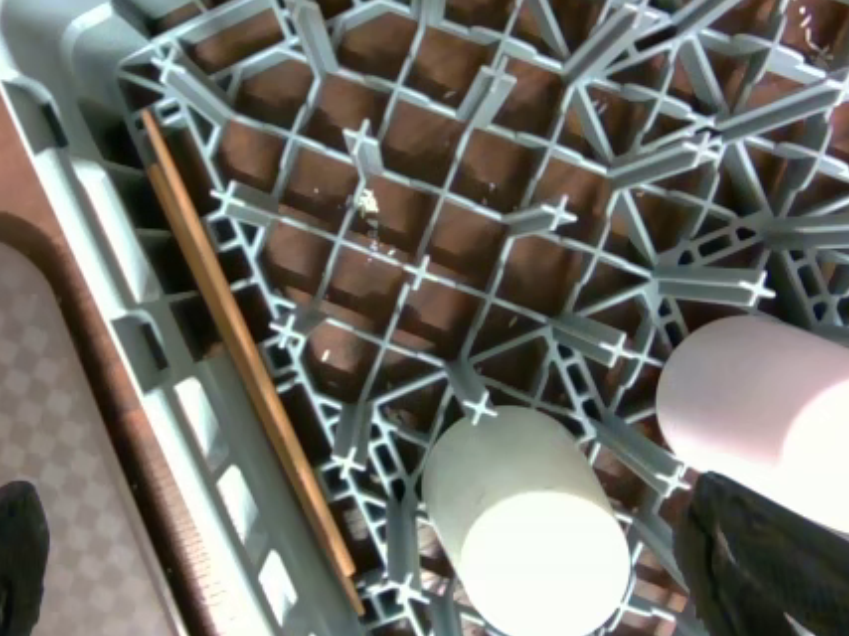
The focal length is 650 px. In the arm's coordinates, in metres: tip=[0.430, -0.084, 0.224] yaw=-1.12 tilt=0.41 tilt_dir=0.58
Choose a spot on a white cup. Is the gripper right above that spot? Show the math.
White cup: pixel (513, 497)
Where the gripper would land: (379, 362)
Error right in the image: about 0.048 m
Error up in the image: about -0.036 m
Image right, in the arm's axes = (cos(yaw), sin(yaw)) = (cos(-1.12), sin(-1.12)) = (0.436, -0.900)
Image up, in the arm's axes = (-sin(yaw), cos(yaw)) = (0.900, 0.436)
Move = error right * image right + error up * image up = 0.048 * (0.436, -0.900) + (-0.036) * (0.900, 0.436) = (-0.011, -0.059) m
Goal = tip + move = (0.430, -0.084) + (-0.011, -0.059) = (0.419, -0.143) m
Length of the move = sqrt((-0.011)^2 + (-0.059)^2) = 0.060 m
Lined up (within 0.02 m)? 0.060 >= 0.02, so no
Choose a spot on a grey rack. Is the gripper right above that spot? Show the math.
Grey rack: pixel (788, 225)
Where the gripper would land: (379, 362)
Error right in the image: about 0.183 m
Error up in the image: about 0.065 m
Image right, in the arm's axes = (cos(yaw), sin(yaw)) = (cos(-1.12), sin(-1.12)) = (0.436, -0.900)
Image up, in the arm's axes = (-sin(yaw), cos(yaw)) = (0.900, 0.436)
Move = error right * image right + error up * image up = 0.183 * (0.436, -0.900) + 0.065 * (0.900, 0.436) = (0.138, -0.136) m
Goal = tip + move = (0.430, -0.084) + (0.138, -0.136) = (0.568, -0.220) m
Length of the move = sqrt(0.138^2 + (-0.136)^2) = 0.194 m
Lined up (within 0.02 m)? 0.194 >= 0.02, so no
